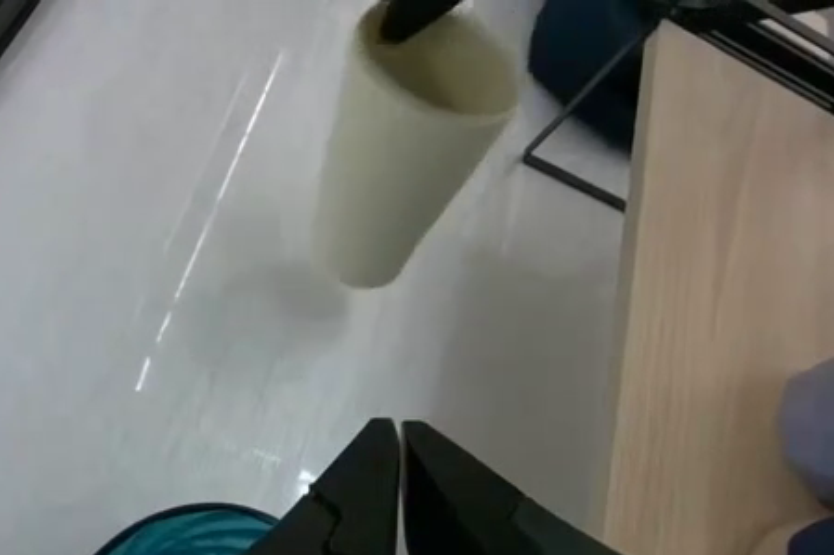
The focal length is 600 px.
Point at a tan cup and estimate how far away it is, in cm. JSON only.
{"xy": [390, 127], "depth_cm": 24.7}
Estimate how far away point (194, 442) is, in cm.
35.6
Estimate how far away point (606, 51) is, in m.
0.484
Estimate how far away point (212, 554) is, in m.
0.178
